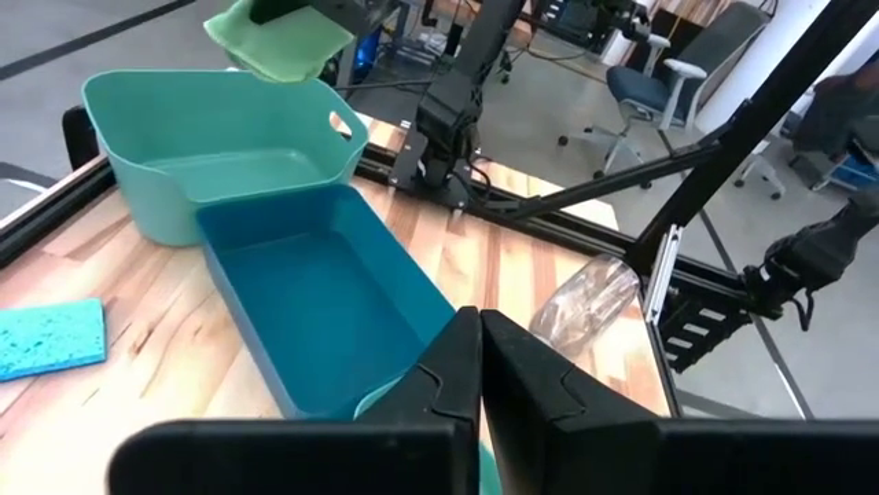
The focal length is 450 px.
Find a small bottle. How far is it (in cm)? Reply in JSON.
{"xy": [587, 303], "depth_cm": 54.2}
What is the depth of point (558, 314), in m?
0.520
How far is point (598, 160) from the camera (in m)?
2.960
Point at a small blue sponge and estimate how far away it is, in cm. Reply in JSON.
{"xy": [52, 341], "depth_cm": 36.3}
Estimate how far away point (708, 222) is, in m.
2.899
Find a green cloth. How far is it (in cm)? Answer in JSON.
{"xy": [284, 48], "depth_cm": 41.5}
